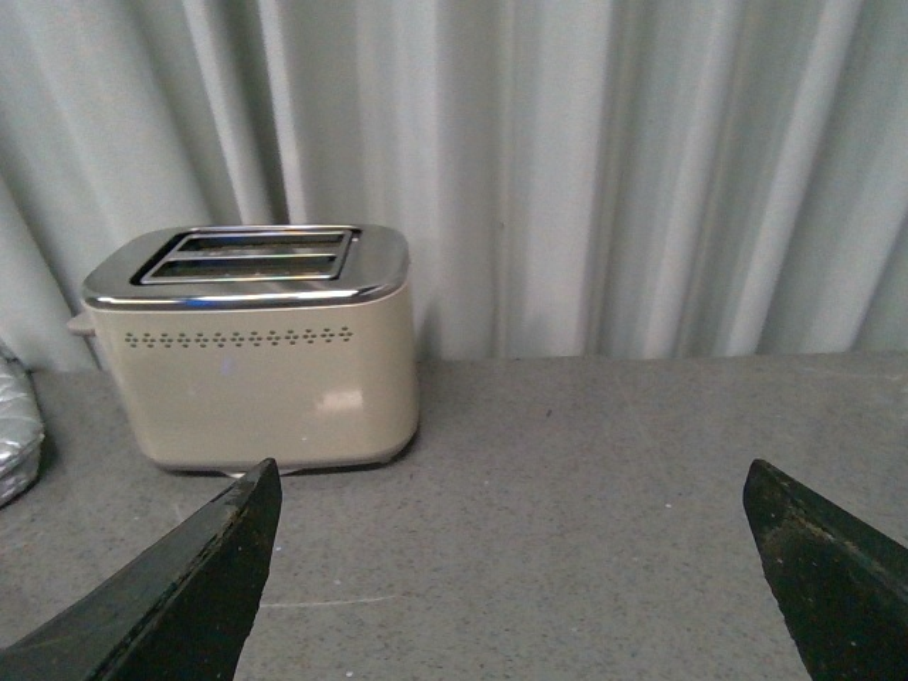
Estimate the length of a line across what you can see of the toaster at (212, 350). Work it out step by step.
Physical size ≈ 24.0 cm
Edges: (103, 353), (413, 345)
Size in pixels = √((413 - 103)² + (353 - 345)²) = 310 px
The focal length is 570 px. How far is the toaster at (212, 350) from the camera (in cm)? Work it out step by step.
Distance from the camera = focal length × physical size / size in pixels = 570 × 24.0 / 310 = 44.1 cm
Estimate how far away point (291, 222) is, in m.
0.61
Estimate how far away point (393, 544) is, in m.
0.44
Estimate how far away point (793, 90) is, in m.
0.53
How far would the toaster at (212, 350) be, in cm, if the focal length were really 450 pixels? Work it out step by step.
Distance from the camera = focal length × physical size / size in pixels = 450 × 24.0 / 310 = 34.8 cm
